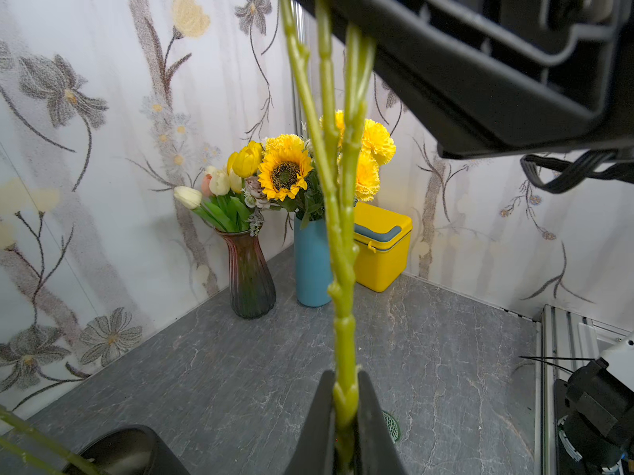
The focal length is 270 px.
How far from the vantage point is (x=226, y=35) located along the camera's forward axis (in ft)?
2.04

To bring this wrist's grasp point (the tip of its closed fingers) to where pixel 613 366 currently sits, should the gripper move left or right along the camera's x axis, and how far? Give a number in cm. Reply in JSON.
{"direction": "right", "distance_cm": 35.0}

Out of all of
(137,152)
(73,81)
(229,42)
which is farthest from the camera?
(229,42)

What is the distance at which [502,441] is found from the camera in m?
0.38

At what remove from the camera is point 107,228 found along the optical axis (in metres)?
0.54

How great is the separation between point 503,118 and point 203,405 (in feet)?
1.81

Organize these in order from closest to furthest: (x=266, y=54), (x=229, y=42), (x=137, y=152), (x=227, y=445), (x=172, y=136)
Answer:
(x=227, y=445), (x=137, y=152), (x=172, y=136), (x=229, y=42), (x=266, y=54)

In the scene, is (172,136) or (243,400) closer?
(243,400)

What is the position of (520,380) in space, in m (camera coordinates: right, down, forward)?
(0.375, 0.246, 0.453)

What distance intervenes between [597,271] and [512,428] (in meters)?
0.39

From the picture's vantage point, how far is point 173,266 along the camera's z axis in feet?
2.13

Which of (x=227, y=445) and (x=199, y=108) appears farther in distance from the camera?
(x=199, y=108)

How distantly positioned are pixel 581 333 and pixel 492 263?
216 mm

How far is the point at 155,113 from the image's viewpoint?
1.824ft

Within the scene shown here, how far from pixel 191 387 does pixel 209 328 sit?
12.9cm

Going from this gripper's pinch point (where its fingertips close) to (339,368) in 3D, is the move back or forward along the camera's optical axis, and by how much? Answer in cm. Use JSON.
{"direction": "back", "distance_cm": 1.8}

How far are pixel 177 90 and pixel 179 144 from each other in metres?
0.10

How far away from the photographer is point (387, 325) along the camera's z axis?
580 mm

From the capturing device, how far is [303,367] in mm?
512

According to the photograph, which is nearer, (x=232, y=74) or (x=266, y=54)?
(x=232, y=74)

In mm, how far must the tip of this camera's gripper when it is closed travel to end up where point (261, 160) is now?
402

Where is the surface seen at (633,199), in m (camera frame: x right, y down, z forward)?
(0.603, -0.068, 0.446)

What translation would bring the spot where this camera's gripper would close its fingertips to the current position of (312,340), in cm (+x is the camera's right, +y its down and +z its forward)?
(-1.5, 15.3, 46.7)

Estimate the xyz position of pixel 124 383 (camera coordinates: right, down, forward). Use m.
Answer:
(-0.341, 0.246, 0.515)

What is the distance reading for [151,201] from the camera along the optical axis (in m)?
0.59

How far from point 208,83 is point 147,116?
0.15 metres

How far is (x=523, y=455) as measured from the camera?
0.36 m
